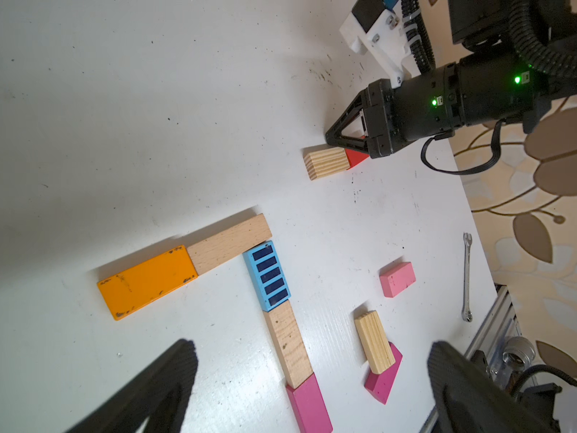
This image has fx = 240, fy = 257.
Input: Is it a move to the right to line the TCP up with the blue striped block at <265, 269>?
1: Yes
2: No
Output: 2
Input: How far ahead of your fingertips is the wood block at <369, 325>, counting only the way the gripper faces?
1: 0.034m
2: 0.143m
3: 0.070m
Output: 2
Input: Work out how much the end effector should move sideways and vertically to point at the magenta block at <308, 406>.
1: 0.005m left / 0.173m down
2: 0.005m left / 0.173m up
Output: 1
Input: what's the side-to-side gap from the fingers to the wood block at <369, 325>
1: 0.067m right
2: 0.067m left
Output: 1
